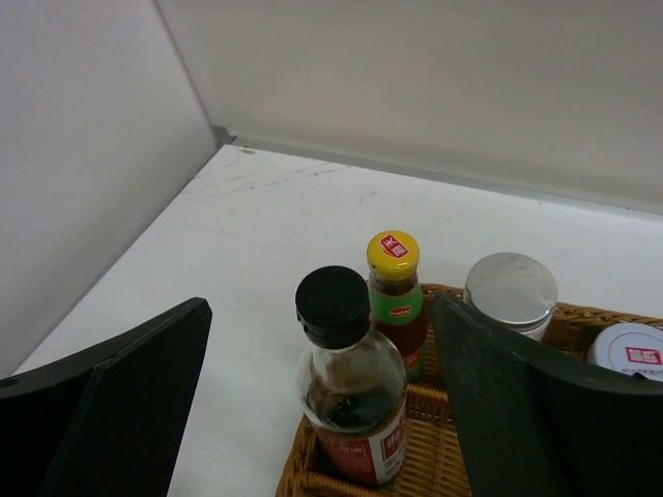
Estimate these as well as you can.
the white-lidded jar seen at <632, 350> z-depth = 282 millimetres
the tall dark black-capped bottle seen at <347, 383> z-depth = 206 millimetres
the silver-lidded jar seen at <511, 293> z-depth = 266 millimetres
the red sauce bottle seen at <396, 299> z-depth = 273 millimetres
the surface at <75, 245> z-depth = 588 millimetres
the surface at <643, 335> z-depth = 287 millimetres
